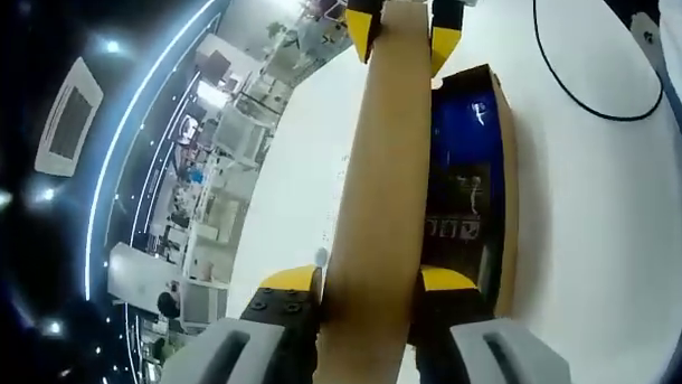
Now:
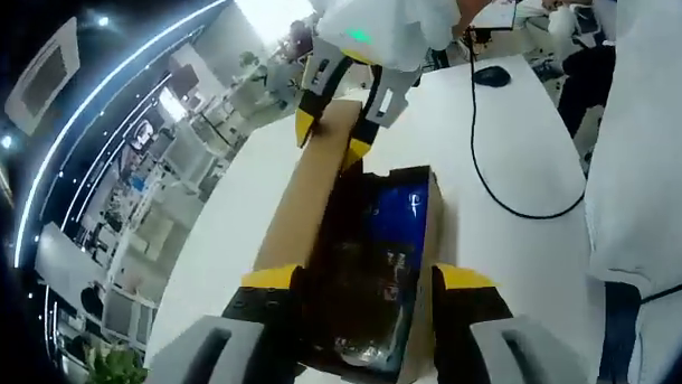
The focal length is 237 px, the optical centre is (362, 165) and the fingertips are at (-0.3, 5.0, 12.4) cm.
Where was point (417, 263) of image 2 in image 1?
[499, 185]
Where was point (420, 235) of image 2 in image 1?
[497, 150]
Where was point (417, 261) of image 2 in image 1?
[498, 182]
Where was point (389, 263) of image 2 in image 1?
[463, 191]
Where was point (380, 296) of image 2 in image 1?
[457, 236]
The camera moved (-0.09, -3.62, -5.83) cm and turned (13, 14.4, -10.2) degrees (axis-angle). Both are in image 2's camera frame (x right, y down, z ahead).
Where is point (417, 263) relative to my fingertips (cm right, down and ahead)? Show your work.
In image 1: (499, 185)
Lens distortion: too large to triangulate
Depth by eye ~ 26.5 cm
Right of the camera ~ 6.7 cm
Down from the camera ~ 11.9 cm
Offset = (right, down, depth) - fingertips = (6.7, 11.9, 26.5) - (-0.3, 5.0, 12.4) = (7.0, 6.9, 14.1) cm
Between the fingers? no
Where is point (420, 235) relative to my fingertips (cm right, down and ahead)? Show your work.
In image 1: (497, 150)
Lens distortion: too large to triangulate
Depth by eye ~ 28.9 cm
Right of the camera ~ 7.5 cm
Down from the camera ~ 9.0 cm
Offset = (right, down, depth) - fingertips = (7.5, 9.0, 28.9) - (-0.3, 5.0, 12.4) = (7.8, 4.0, 16.5) cm
Between the fingers? no
